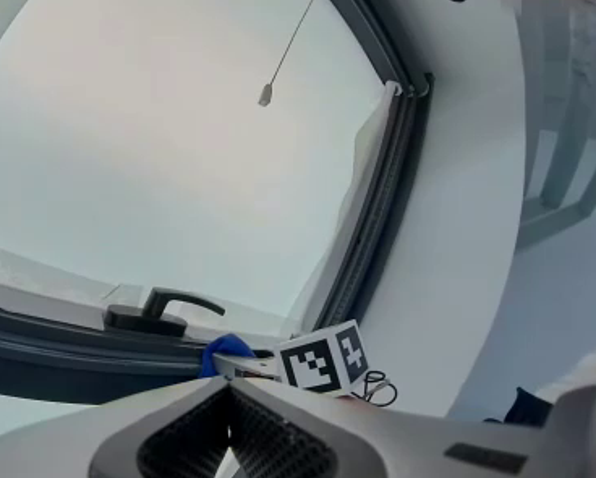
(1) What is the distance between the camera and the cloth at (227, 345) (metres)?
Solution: 0.308 metres
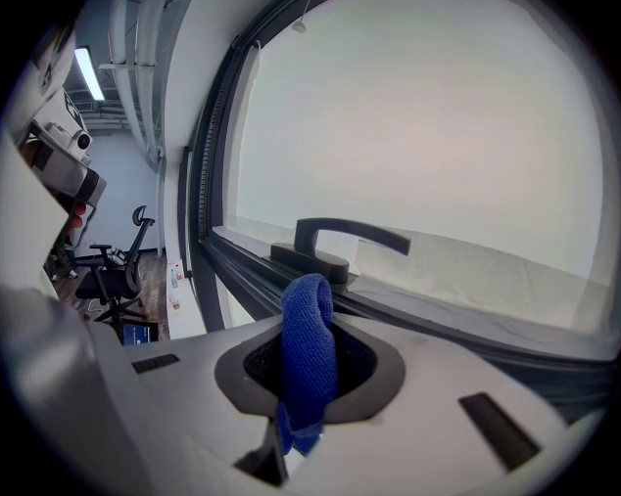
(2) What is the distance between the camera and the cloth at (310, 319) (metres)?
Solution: 0.070 metres
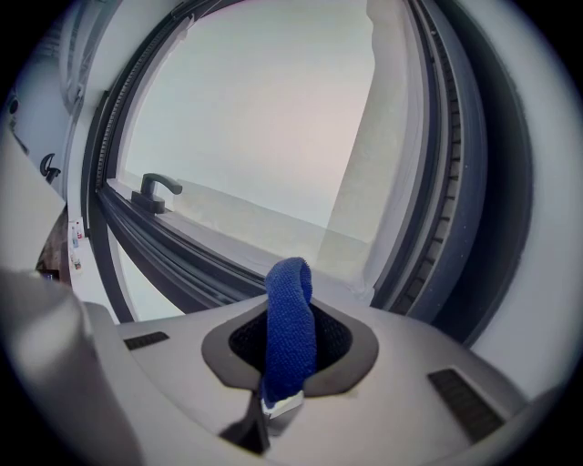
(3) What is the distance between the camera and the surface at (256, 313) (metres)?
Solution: 0.072 metres
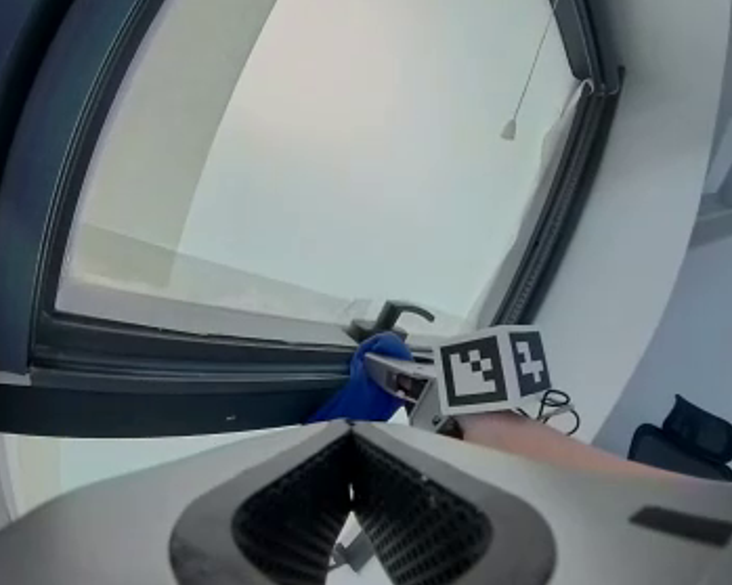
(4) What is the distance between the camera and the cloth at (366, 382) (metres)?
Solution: 0.366 metres
